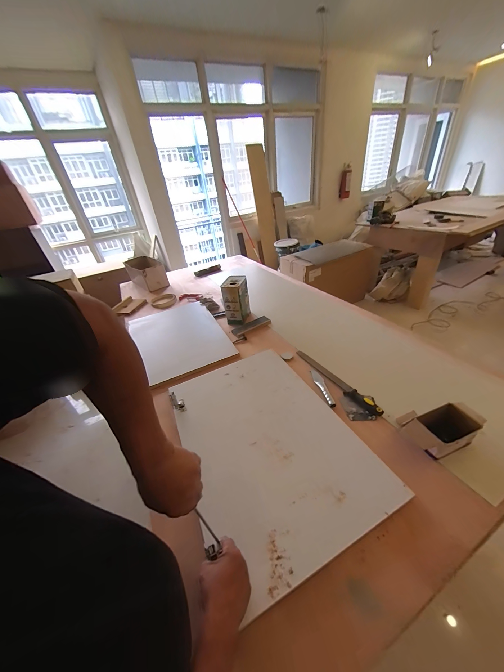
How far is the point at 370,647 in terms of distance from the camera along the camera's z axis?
1.318 ft

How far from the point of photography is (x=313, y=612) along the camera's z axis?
44.3 cm

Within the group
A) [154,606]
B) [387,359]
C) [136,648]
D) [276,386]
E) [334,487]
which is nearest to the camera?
[136,648]

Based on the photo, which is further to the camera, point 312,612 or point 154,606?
point 312,612

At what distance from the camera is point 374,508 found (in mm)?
537

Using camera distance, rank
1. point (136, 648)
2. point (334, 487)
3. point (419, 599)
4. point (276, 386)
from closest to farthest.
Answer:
point (136, 648) → point (419, 599) → point (334, 487) → point (276, 386)

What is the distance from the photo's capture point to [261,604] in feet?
1.44

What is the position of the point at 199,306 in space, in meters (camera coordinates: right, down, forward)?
(-0.348, -0.197, 1.556)

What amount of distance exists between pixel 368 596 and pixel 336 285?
2418mm

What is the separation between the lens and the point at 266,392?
0.87 meters

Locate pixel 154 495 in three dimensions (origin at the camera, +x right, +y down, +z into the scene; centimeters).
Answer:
(-15.1, 24.8, 36.4)

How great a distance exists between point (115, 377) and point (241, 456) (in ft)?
1.61

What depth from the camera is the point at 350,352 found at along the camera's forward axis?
1363 mm

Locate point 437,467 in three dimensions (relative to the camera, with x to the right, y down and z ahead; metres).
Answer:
(0.489, 0.347, 0.616)

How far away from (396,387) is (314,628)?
1.08m

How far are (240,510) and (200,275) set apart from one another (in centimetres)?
196.8

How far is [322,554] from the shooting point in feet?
1.60

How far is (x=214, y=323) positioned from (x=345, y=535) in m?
1.11

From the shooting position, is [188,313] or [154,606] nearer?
[154,606]

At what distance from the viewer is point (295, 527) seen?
1.738ft

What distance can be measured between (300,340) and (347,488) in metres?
0.99

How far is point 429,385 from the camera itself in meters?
1.24

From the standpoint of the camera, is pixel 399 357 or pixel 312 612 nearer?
pixel 312 612
